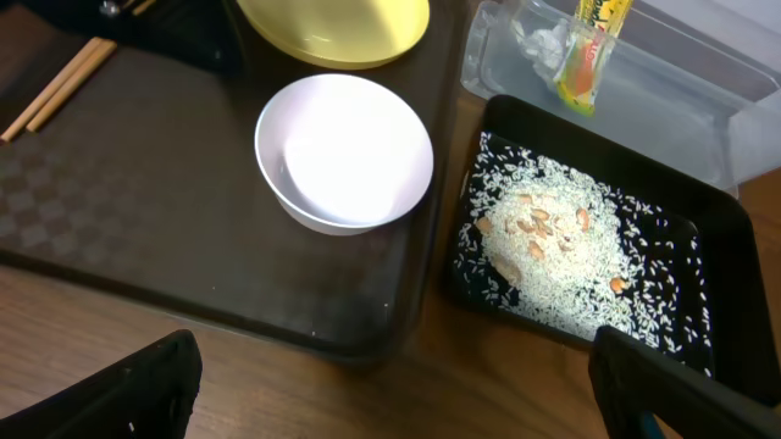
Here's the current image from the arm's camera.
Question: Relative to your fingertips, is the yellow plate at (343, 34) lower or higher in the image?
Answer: The yellow plate at (343, 34) is higher in the image.

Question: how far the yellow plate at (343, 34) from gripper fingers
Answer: Close to 341 millimetres.

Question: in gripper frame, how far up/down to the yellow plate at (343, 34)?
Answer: Move 73 millimetres up.

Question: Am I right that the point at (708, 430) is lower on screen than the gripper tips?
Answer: Yes.

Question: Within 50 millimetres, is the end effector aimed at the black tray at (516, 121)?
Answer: no

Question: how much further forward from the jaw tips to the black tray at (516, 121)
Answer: 290 millimetres more.

